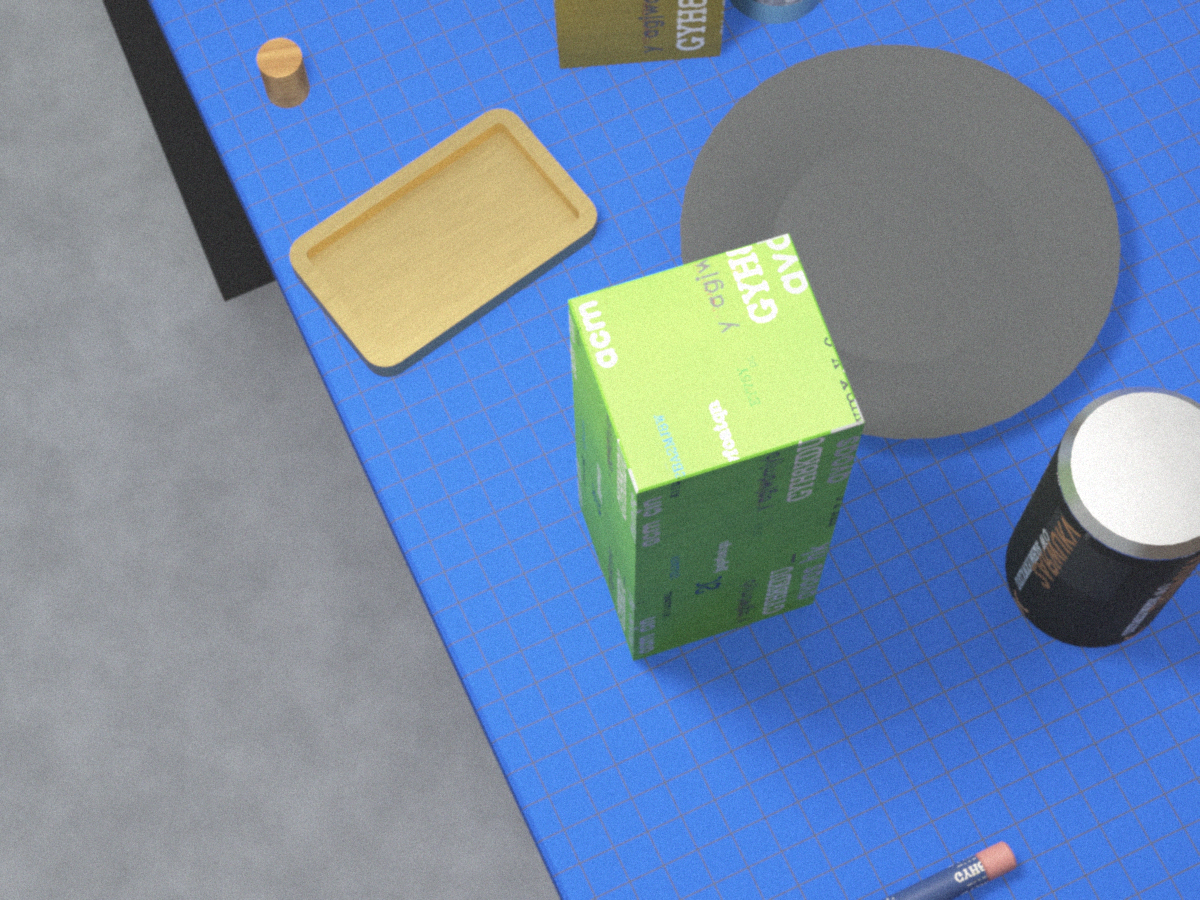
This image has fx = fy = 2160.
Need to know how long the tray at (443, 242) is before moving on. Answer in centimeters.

around 12 cm

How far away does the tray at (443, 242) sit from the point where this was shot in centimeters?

I'd say 93 cm.

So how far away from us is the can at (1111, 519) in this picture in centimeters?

Roughly 76 cm.

